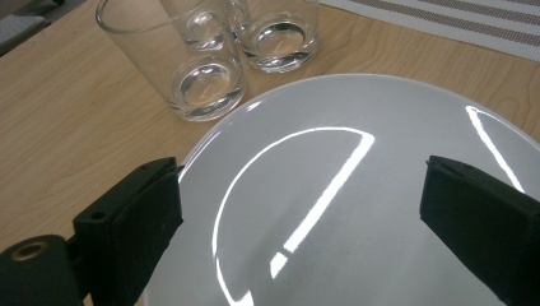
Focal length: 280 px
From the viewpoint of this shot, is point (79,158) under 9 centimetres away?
no

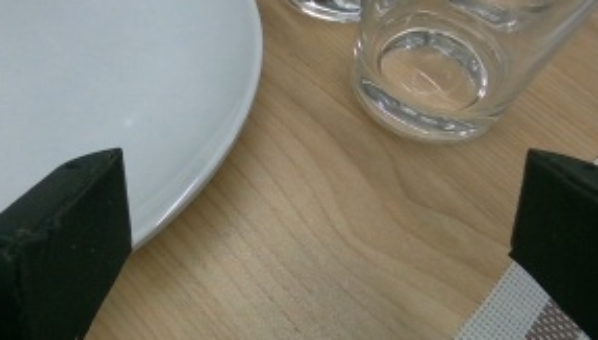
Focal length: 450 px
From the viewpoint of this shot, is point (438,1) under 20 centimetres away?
yes

